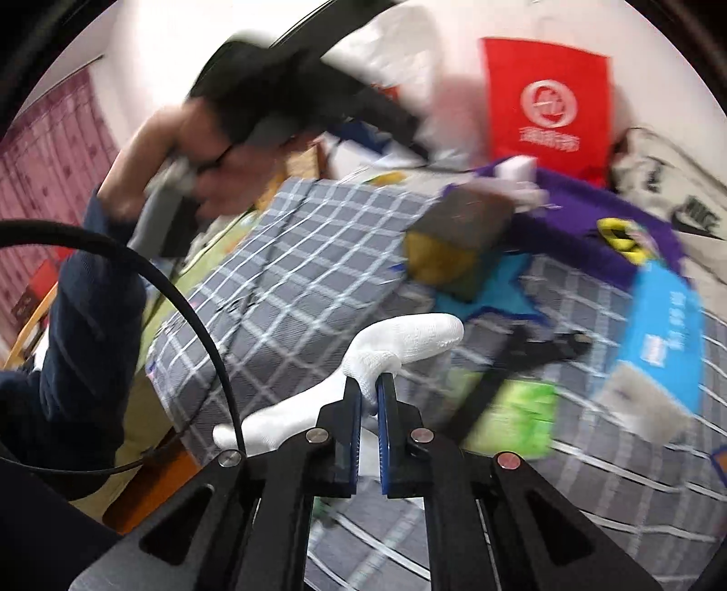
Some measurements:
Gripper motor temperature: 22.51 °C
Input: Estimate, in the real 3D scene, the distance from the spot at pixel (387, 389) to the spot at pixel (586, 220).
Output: ~16.0 inches
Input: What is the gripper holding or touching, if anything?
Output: A soft white fabric item
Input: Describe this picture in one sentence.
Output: A gripper holds a soft white fabric item above a bed with a grey checked cover and various objects on it, while a person's hand holds another device nearby.
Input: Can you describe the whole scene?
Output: The view shows a bed with a grey and white checked cover, with a purple container, a red bag, a blue package and other items spread over it. In front, a dark gripper pinches a white fabric item, and on the left a person in a dark sleeve holds a black and grey device. Pinkish curtains hang in the background on the left.
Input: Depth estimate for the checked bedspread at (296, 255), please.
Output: ~13.8 inches
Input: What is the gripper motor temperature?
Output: 22.51 °C
